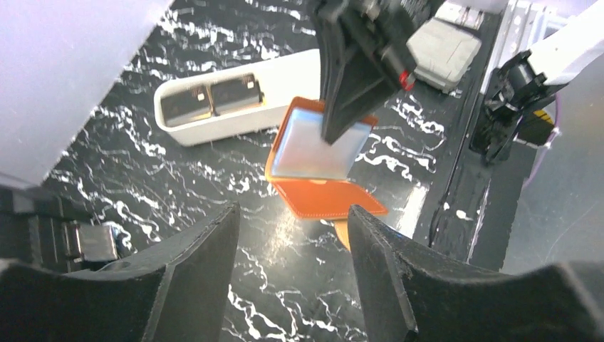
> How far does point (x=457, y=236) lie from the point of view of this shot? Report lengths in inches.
21.2 inches, roughly.
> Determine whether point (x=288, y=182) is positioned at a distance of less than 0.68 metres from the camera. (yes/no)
Yes.
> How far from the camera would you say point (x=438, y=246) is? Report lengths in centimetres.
It's 53.5 centimetres away.
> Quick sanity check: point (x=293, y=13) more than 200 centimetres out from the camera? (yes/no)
No.
